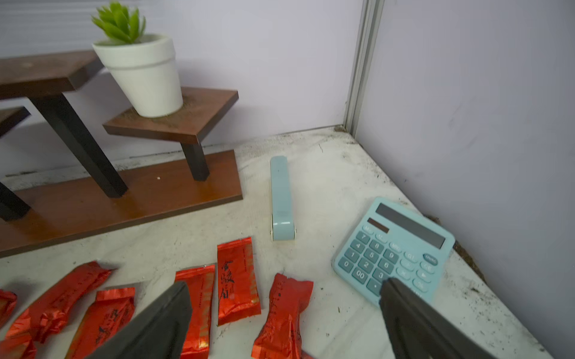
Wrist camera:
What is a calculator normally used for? It is used for doing arithmetic with numbers.
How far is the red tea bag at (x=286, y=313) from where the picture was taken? roughly 22.9cm
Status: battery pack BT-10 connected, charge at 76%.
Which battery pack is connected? BT-10
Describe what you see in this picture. A pale tabletop holds several red packets, a light blue calculator, a light blue stapler-like object and a brown tiered stand with a potted succulent, with dark gripper fingers at the bottom edge.
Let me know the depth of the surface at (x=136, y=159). roughly 49.7cm
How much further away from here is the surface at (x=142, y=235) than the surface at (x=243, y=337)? roughly 10.4cm
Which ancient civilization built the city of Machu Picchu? Machu Picchu was built by the Inca civilization.
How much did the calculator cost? Can't tell from the photo.
